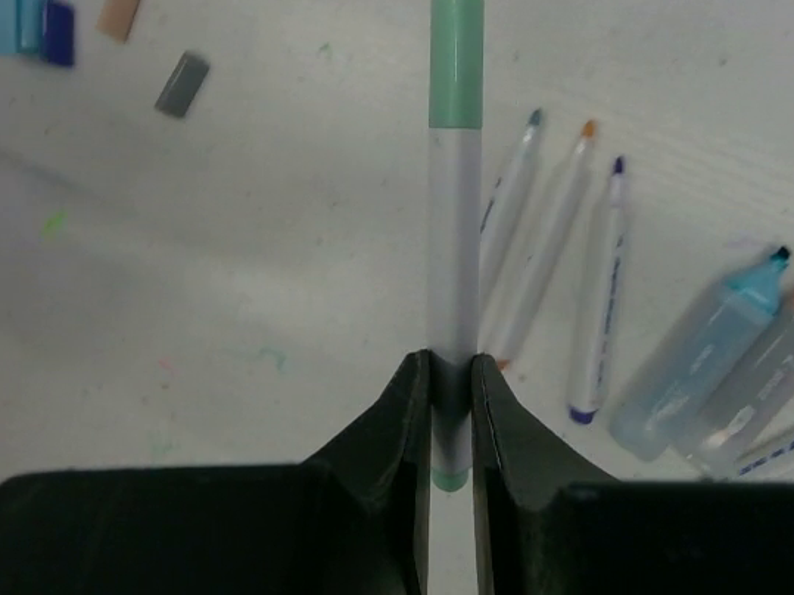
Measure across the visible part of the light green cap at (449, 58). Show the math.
Physical size ≈ 1.1 cm
Edge pixels: (430, 58), (481, 59)
Size in the image = √((481 - 430)² + (59 - 58)²) = 51 px
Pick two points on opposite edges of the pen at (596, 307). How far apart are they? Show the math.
Physical size ≈ 11.2 cm
Edge pixels: (580, 423), (619, 156)
Size in the image = √((619 - 580)² + (423 - 156)²) = 270 px
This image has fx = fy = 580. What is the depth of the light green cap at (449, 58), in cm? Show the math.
Depth = focal length · physical size / size in the image = 580 · 1.1 / 51 = 12.5 cm
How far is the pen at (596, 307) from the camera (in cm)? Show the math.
Depth = focal length · physical size / size in the image = 580 · 11.2 / 270 = 24.1 cm
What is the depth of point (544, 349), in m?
0.25
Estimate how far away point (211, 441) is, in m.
0.29
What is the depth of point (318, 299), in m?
0.27
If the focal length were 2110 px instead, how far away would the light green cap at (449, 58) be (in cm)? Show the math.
Depth = focal length · physical size / size in the image = 2110 · 1.1 / 51 = 45.5 cm
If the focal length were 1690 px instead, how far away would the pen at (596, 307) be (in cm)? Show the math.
Depth = focal length · physical size / size in the image = 1690 · 11.2 / 270 = 70.1 cm
